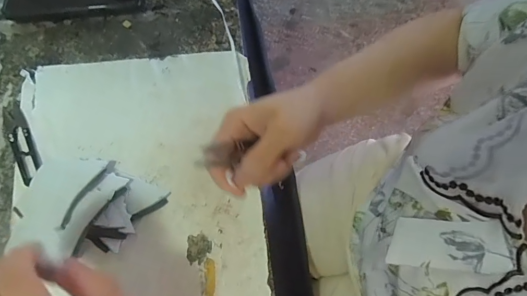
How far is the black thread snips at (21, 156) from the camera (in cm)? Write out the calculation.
Endpoints: (14, 127), (32, 179)
Real size ≈ 6.0 cm
Size in the image = √((32 − 14)² + (179 − 127)²) = 55 px
Focal length ≈ 350 px
Distance from the camera = focal length × real size / size in the image = 350 × 6.0 / 55 = 38.2 cm
